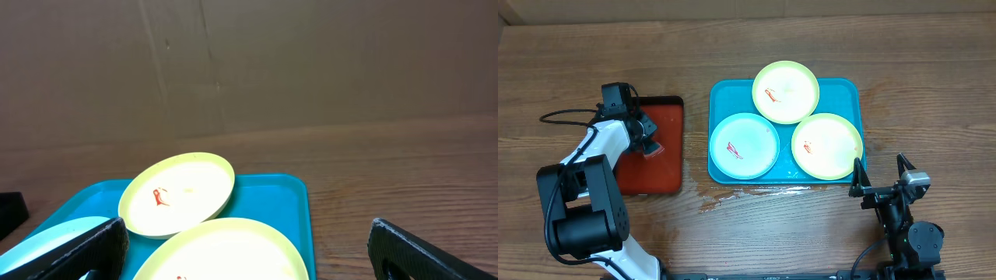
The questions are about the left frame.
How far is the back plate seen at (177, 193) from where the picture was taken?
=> 42.4 cm
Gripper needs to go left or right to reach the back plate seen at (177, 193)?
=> Left
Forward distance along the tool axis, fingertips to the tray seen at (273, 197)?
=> 24.8 cm
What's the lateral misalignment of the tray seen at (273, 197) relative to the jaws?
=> Right: 3.9 cm
